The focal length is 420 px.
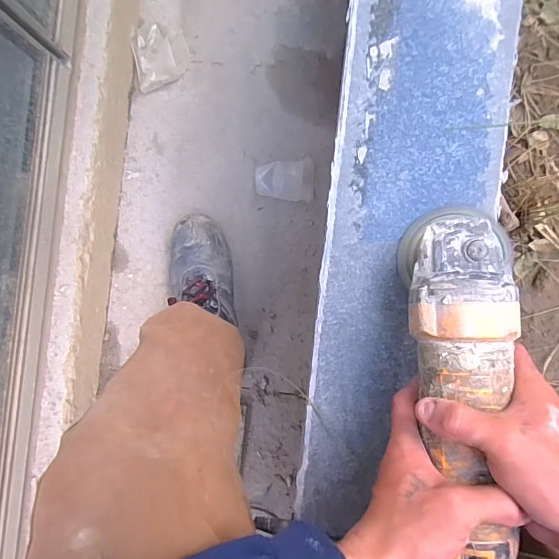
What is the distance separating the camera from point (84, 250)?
0.702 metres

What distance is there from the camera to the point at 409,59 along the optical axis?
379mm

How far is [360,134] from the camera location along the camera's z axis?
38.3 centimetres

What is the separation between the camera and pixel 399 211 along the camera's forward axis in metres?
0.380

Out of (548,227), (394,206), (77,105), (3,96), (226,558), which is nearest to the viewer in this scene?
(226,558)

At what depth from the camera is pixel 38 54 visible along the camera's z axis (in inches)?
23.50

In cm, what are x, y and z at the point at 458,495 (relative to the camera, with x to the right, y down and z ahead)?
(10.9, 13.1, 25.3)

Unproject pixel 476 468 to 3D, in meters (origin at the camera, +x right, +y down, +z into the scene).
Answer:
(0.129, 0.124, 0.272)

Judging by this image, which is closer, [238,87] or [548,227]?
[548,227]

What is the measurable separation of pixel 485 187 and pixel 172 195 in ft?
1.845

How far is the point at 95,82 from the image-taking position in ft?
2.268

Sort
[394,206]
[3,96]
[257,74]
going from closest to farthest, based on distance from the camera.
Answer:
[394,206] → [3,96] → [257,74]

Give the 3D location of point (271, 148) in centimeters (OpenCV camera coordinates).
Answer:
(-1.6, -24.2, 76.6)

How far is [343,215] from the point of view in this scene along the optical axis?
385mm

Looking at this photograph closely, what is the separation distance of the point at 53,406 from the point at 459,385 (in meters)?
0.670

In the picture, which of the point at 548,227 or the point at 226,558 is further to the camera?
the point at 548,227

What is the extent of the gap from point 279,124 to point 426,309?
57.4cm

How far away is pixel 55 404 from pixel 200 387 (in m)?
0.417

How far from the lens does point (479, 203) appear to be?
1.229 ft

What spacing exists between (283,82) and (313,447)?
0.643 metres

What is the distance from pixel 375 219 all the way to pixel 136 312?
549 mm

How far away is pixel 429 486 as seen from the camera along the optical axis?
0.873 feet

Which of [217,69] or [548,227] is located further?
[217,69]
